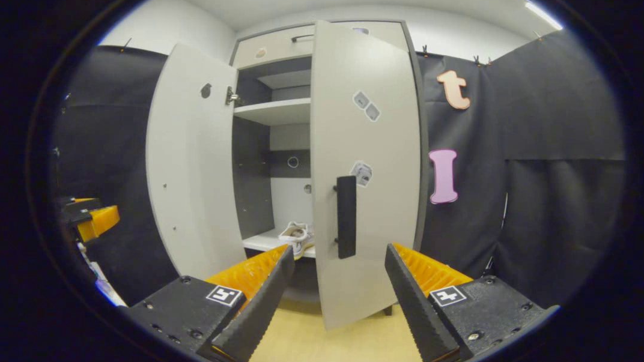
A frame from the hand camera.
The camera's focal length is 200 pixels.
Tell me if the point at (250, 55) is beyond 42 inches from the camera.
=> No.
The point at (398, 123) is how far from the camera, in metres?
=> The depth is 0.340 metres.
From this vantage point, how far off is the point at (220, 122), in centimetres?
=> Close to 43.8 centimetres.
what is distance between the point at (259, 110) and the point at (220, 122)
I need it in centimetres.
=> The distance is about 11.8 centimetres.
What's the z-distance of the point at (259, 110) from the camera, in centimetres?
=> It's roughly 48.9 centimetres from the lens.
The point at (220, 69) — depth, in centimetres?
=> 39.4 centimetres from the camera.
